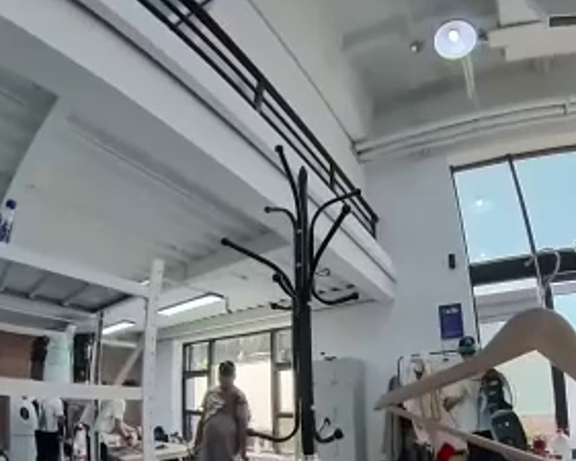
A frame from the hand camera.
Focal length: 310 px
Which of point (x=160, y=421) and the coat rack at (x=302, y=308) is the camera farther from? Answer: Point (x=160, y=421)
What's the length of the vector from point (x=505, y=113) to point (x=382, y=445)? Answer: 4.64 meters
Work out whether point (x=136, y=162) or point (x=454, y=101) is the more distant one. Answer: Point (x=454, y=101)
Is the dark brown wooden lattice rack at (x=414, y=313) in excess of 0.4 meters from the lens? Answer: I don't see any dark brown wooden lattice rack in this image.
